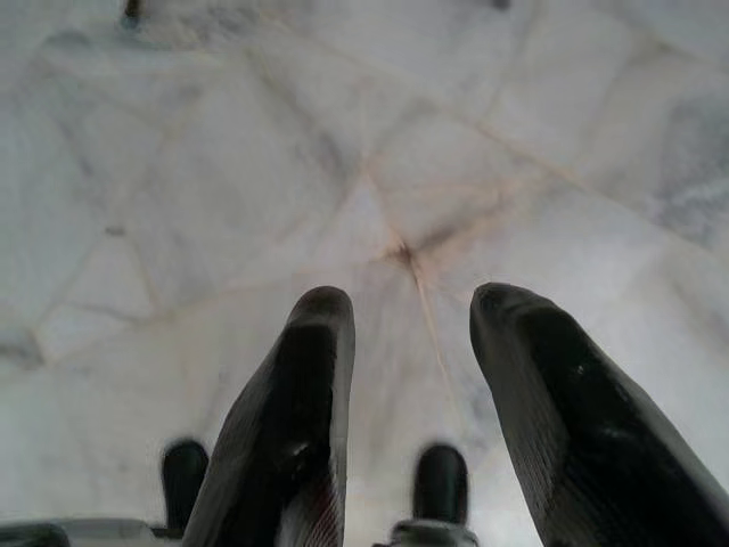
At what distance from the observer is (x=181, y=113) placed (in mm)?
816

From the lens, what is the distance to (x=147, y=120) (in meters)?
0.822

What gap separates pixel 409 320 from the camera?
0.657 meters

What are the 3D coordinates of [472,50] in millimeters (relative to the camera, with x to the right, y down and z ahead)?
(186, -368, 779)

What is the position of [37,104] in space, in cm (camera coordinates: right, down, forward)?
(-60.8, -30.3, 85.3)

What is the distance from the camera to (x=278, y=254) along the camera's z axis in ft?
2.316

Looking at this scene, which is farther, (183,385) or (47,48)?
(47,48)

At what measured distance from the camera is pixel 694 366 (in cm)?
60.1

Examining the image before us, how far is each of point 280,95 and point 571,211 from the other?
51.1 centimetres

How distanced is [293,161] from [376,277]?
0.795ft

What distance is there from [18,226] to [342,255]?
0.599 metres

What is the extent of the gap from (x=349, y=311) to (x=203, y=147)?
0.787m

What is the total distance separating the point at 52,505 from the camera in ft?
2.202

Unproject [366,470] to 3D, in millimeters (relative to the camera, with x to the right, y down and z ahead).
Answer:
(4, 277, 624)

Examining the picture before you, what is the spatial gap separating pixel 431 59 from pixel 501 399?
0.793 m

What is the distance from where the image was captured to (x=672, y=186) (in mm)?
668

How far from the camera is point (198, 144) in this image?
31.43 inches

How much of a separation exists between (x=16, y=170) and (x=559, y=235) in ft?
3.097

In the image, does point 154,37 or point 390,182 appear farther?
point 154,37

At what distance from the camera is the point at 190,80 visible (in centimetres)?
82.5

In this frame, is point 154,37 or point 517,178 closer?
point 517,178
